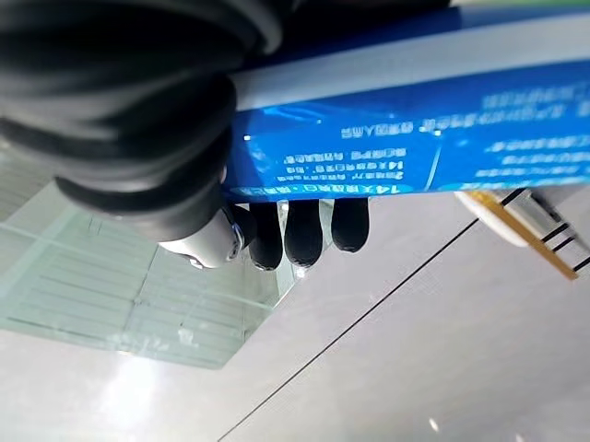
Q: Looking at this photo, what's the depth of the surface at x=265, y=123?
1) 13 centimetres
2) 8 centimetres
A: 2
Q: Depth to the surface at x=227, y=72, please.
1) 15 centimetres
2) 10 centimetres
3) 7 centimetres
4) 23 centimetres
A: 3
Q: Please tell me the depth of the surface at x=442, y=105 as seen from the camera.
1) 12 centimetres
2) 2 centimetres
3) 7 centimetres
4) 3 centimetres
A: 3
